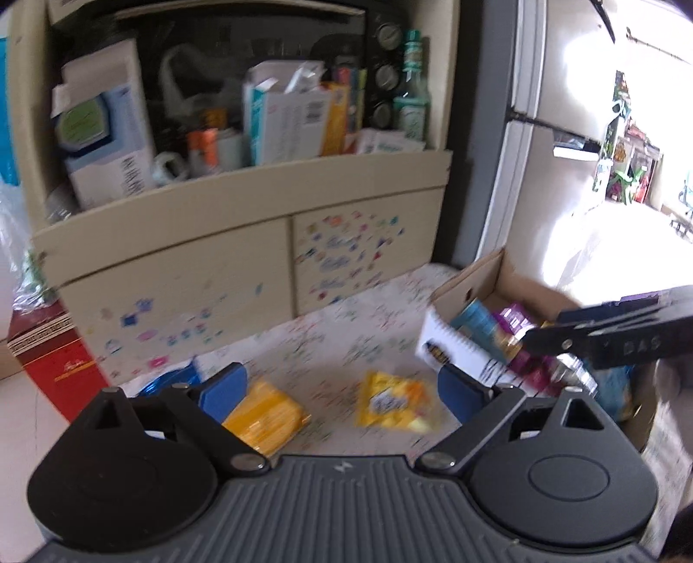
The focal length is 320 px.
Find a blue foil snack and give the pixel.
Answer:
[173, 381]

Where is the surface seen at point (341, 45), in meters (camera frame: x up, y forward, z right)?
(0.328, 0.341, -0.001)

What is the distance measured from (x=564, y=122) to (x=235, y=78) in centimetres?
51.6

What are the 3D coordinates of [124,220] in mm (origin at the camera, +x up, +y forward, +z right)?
(64, 241, -199)

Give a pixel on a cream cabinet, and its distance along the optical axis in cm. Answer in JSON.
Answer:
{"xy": [173, 269], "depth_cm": 29.6}

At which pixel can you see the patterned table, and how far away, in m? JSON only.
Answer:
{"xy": [338, 334], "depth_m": 0.411}

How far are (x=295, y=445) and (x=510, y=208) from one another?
0.453m

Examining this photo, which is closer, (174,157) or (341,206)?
(174,157)

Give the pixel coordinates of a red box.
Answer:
(52,364)

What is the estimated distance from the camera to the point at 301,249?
379 mm

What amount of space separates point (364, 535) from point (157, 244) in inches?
12.14

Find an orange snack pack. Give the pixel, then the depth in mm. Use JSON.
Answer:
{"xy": [262, 414], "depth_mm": 262}

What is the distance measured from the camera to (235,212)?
1.010 feet

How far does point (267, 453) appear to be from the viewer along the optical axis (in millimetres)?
249

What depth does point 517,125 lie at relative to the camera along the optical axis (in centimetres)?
39.1

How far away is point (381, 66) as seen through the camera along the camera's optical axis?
38.7 centimetres

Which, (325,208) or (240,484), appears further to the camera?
(325,208)

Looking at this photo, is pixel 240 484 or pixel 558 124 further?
pixel 558 124

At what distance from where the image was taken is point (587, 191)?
0.666m

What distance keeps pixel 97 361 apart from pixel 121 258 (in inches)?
5.35

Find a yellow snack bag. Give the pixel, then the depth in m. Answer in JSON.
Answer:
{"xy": [394, 405], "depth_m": 0.301}

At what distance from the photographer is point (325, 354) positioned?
0.380m

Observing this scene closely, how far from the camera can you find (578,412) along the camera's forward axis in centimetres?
6.7
